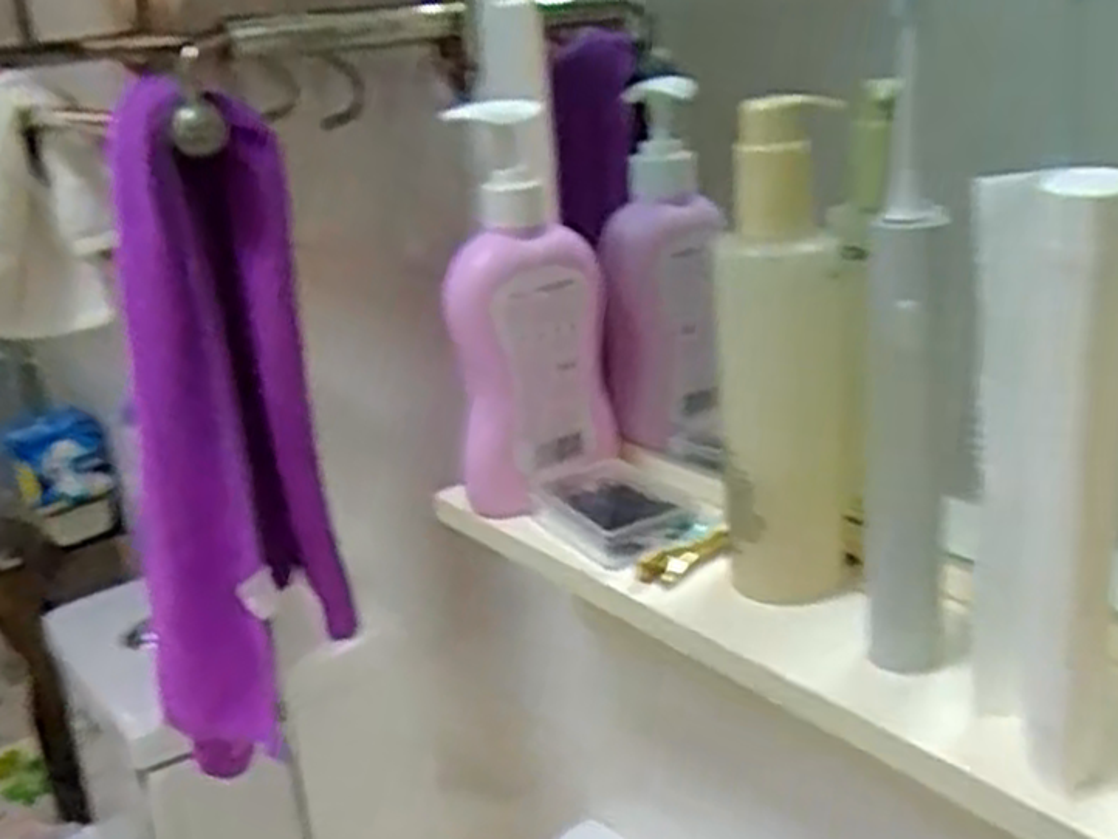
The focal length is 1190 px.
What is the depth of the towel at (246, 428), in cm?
67.0
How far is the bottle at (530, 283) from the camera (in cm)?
58.2
